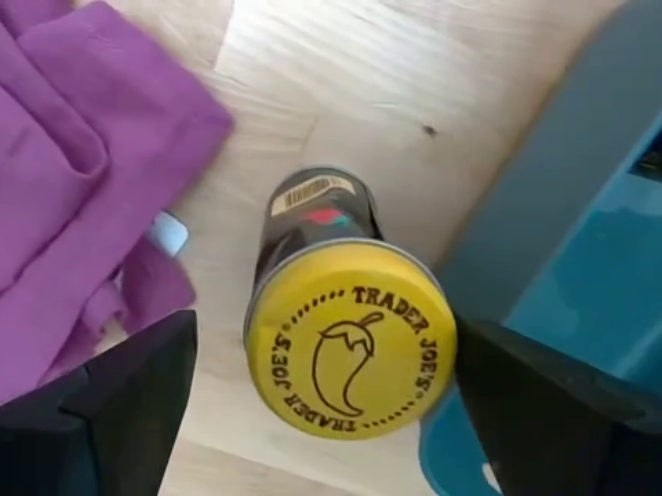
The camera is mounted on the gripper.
The magenta cloth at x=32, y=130 vs. the yellow lid — which is nearer the gripper? Tell me briefly.
My pick is the yellow lid.
